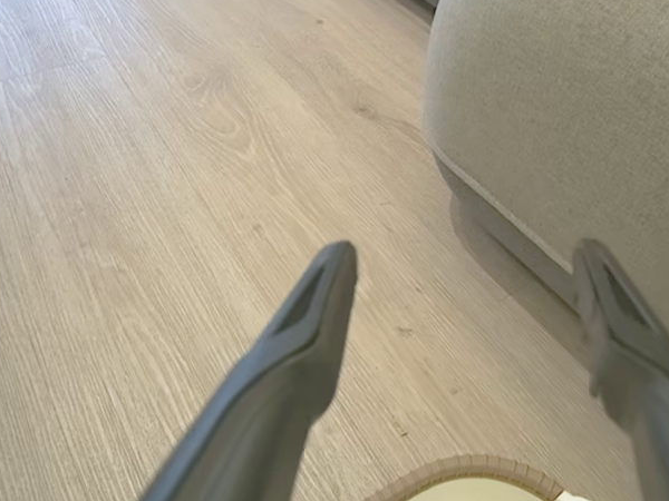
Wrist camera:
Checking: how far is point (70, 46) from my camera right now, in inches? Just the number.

33.4

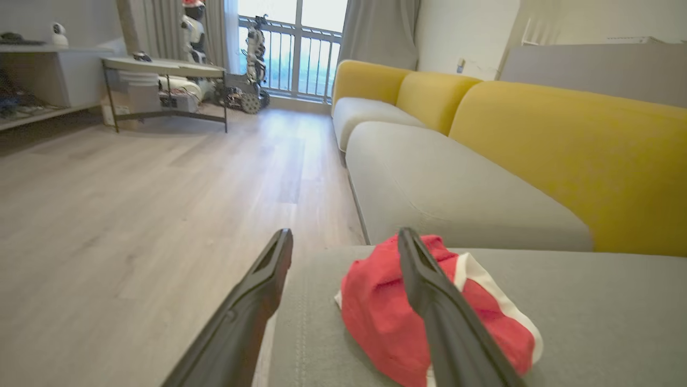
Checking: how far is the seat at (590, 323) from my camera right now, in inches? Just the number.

13.3

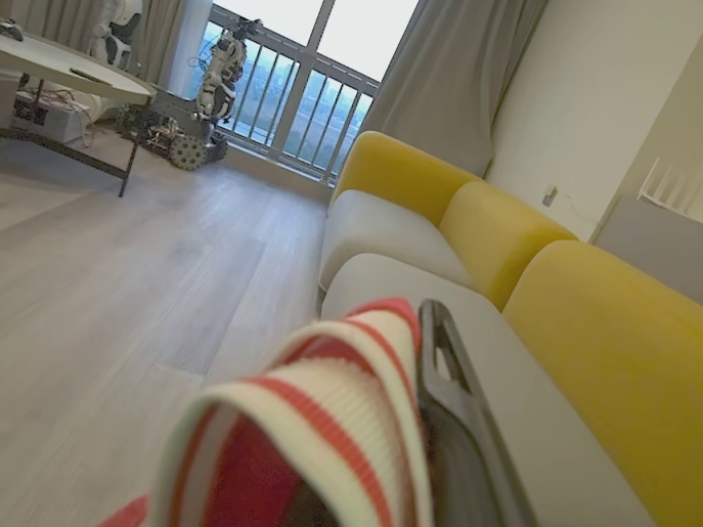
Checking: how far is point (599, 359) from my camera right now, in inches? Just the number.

45.9

